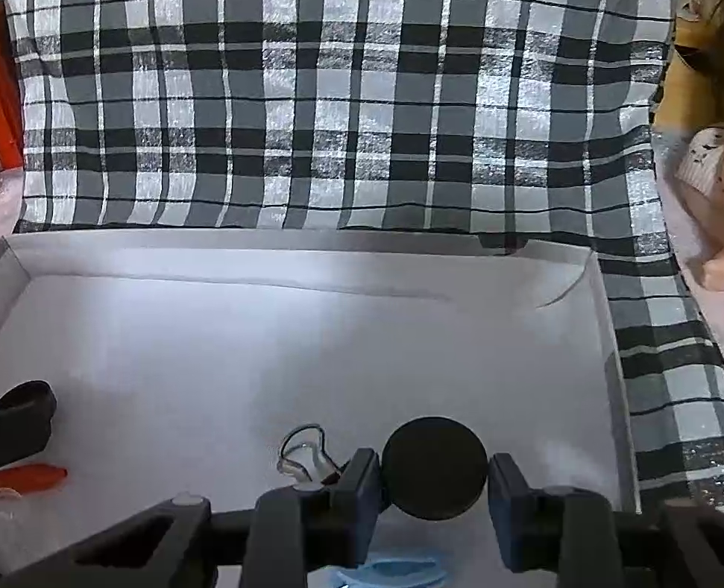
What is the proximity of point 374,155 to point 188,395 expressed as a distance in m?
0.16

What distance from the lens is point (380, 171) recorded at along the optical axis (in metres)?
0.30

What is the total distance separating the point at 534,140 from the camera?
287 mm

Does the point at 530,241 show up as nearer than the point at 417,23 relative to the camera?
Yes

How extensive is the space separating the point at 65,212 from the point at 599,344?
32.2 cm

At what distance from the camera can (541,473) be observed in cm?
18.1

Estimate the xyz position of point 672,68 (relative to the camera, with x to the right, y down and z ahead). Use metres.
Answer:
(0.189, -0.147, 0.289)

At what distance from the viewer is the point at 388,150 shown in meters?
0.30

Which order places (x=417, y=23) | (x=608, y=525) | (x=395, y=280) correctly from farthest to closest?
(x=417, y=23) > (x=395, y=280) > (x=608, y=525)

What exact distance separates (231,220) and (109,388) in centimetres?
12.1

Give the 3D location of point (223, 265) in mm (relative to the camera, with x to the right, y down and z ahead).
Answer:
(-65, -14, 254)

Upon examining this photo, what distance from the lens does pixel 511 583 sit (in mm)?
156

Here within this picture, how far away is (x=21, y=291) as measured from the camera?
277mm

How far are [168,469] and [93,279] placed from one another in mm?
127

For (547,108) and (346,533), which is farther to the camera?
(547,108)

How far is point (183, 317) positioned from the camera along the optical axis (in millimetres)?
248

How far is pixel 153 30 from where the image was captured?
10.86 inches
